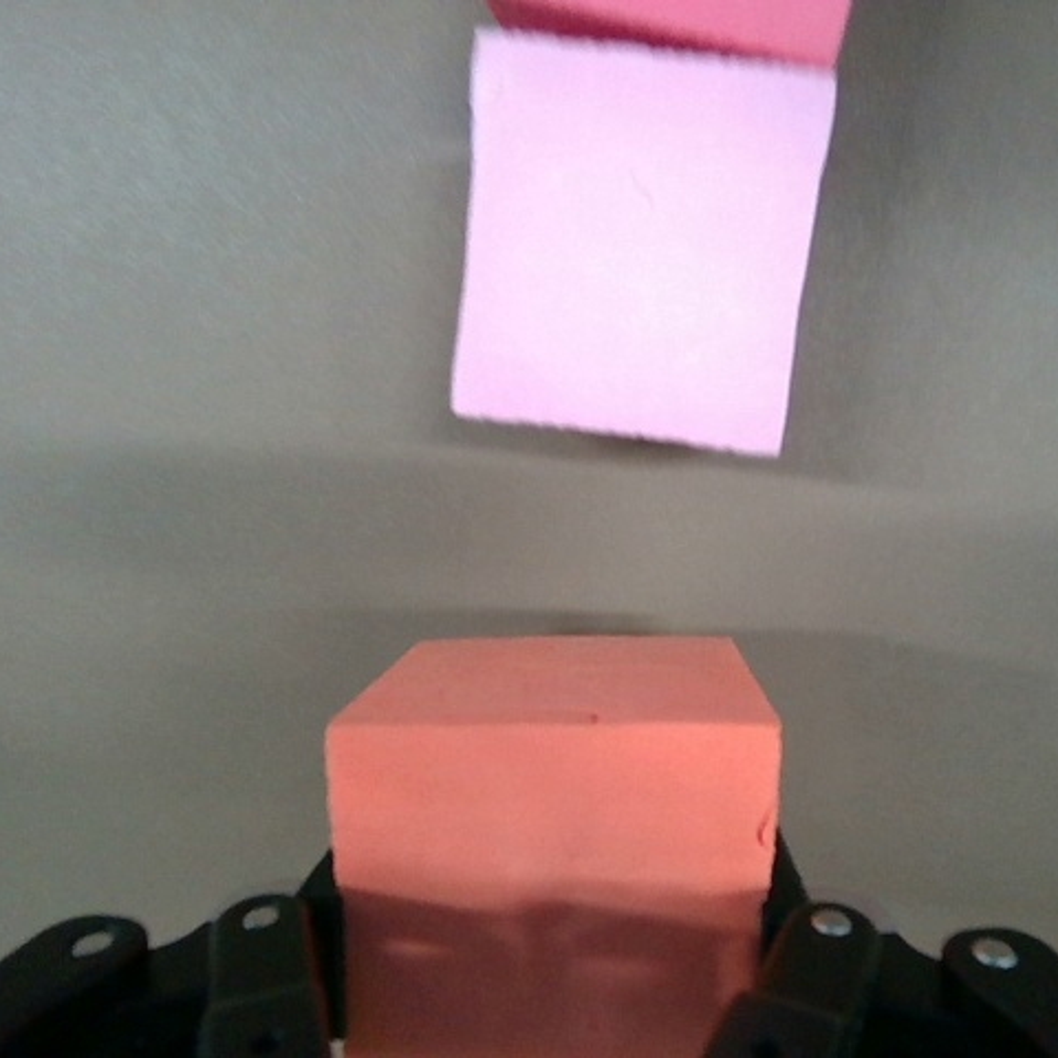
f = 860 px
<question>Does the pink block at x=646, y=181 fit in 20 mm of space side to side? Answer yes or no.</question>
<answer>no</answer>
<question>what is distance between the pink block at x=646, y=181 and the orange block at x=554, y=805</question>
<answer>They're about 102 mm apart.</answer>
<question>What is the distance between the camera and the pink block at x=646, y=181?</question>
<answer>145 mm or so.</answer>
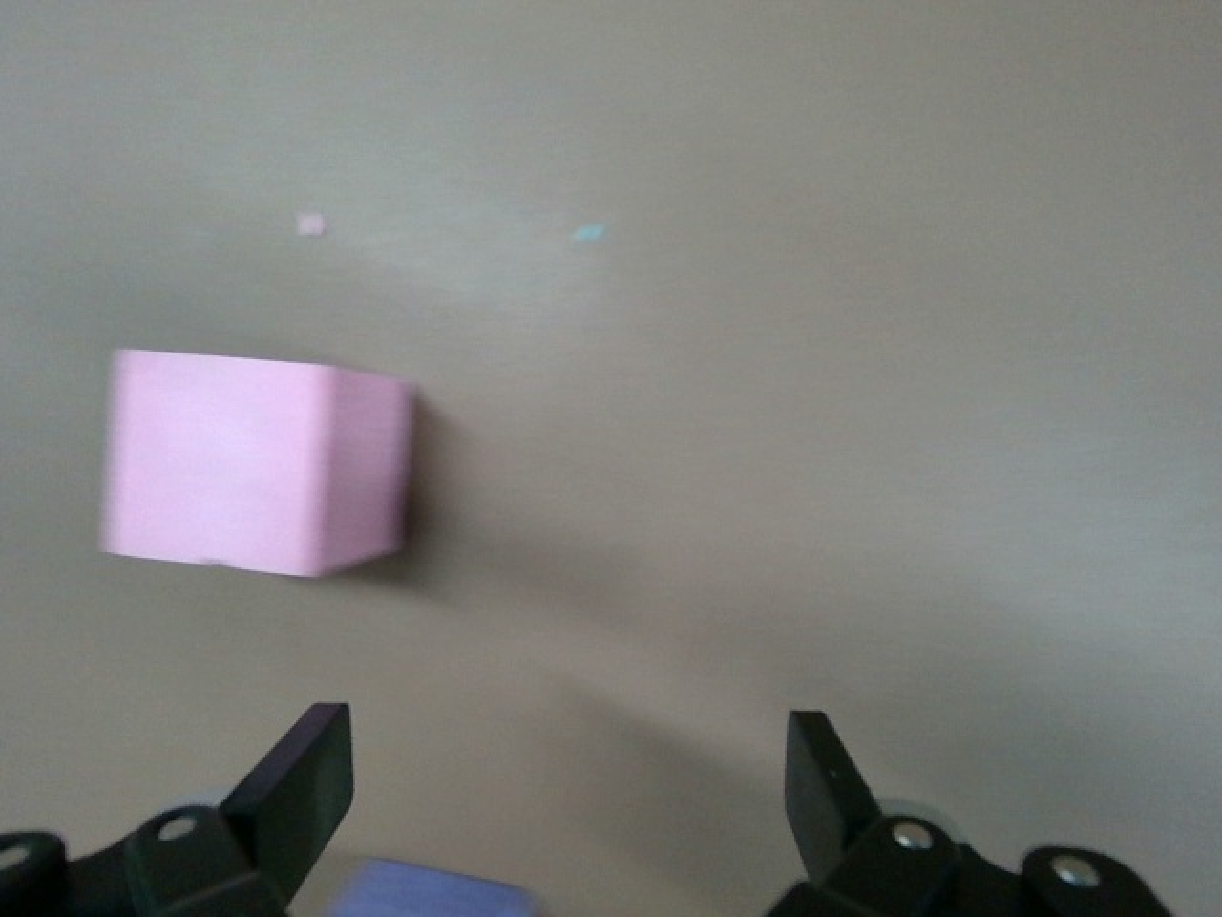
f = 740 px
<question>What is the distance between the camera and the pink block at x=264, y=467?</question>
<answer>203 mm or so.</answer>
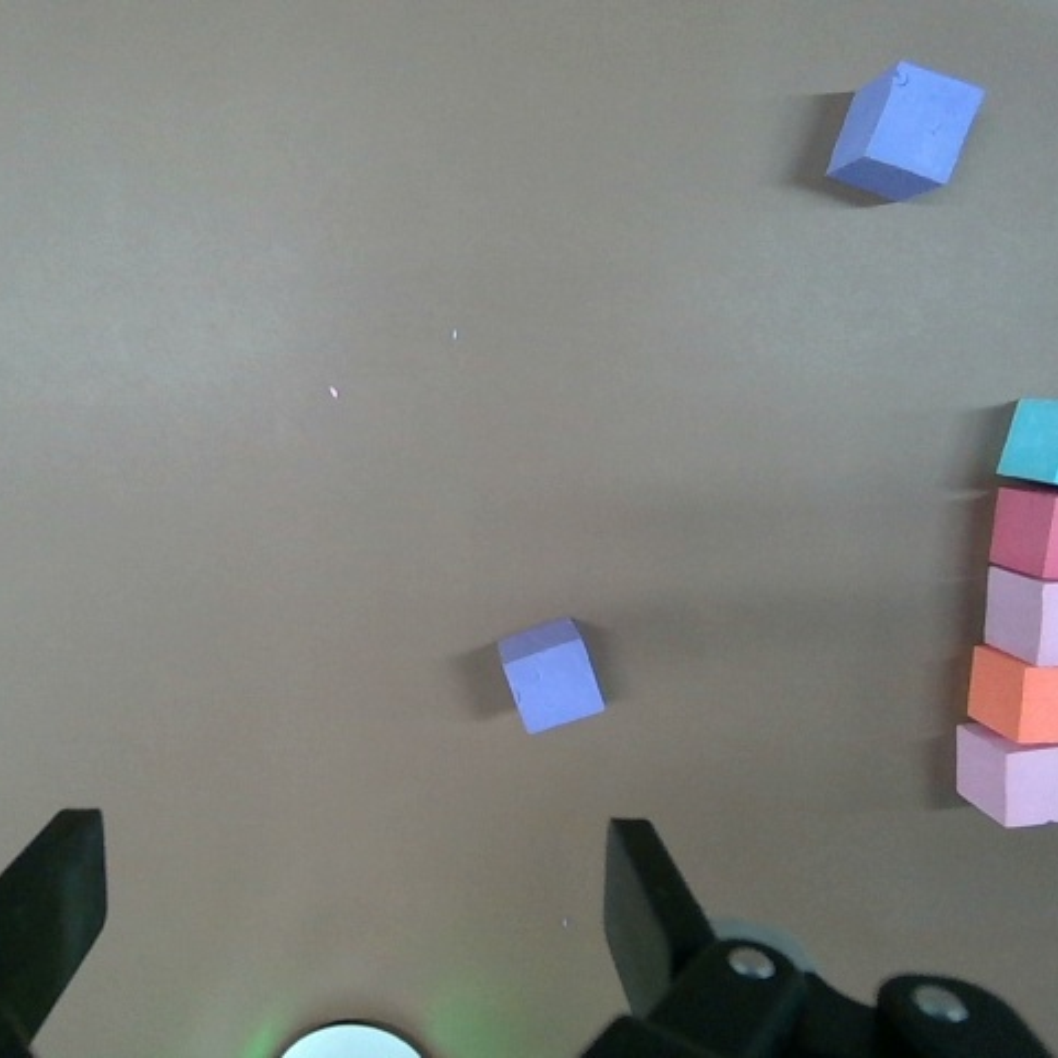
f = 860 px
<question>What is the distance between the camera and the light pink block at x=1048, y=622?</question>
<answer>610 mm or so.</answer>
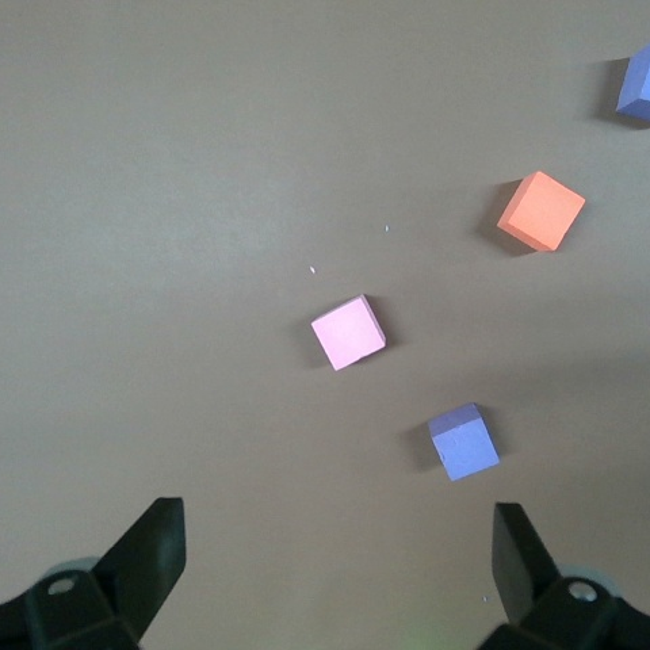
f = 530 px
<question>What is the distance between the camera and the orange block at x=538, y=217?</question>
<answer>555 mm or so.</answer>
